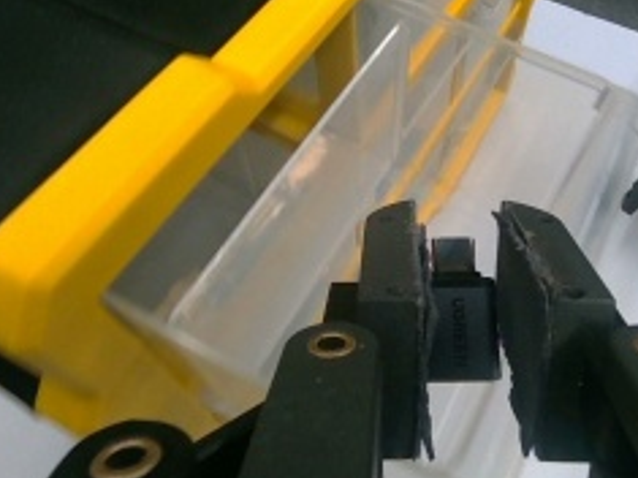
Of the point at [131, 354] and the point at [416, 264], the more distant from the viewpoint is the point at [131, 354].
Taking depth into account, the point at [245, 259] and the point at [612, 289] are 380mm apart.
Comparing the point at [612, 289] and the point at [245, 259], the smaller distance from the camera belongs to the point at [245, 259].
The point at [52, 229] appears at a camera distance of 119mm.
